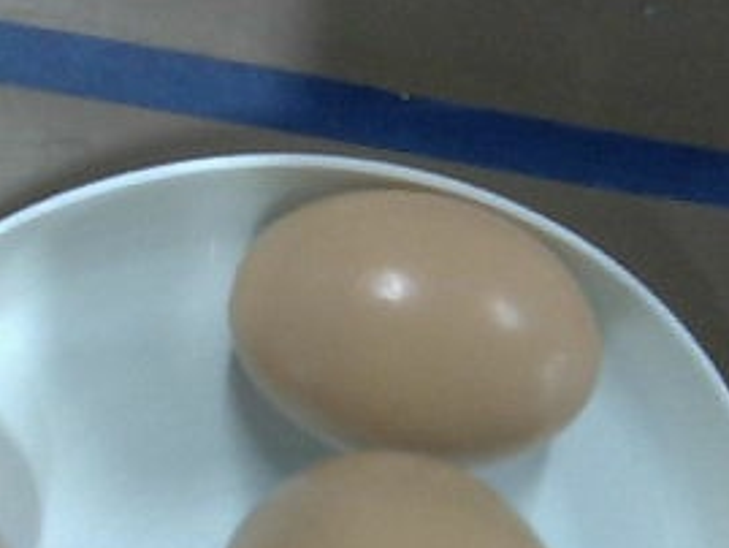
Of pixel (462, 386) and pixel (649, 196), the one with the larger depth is pixel (649, 196).
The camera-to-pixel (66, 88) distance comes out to 7.7 inches.
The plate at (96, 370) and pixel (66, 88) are 1.8 inches apart.
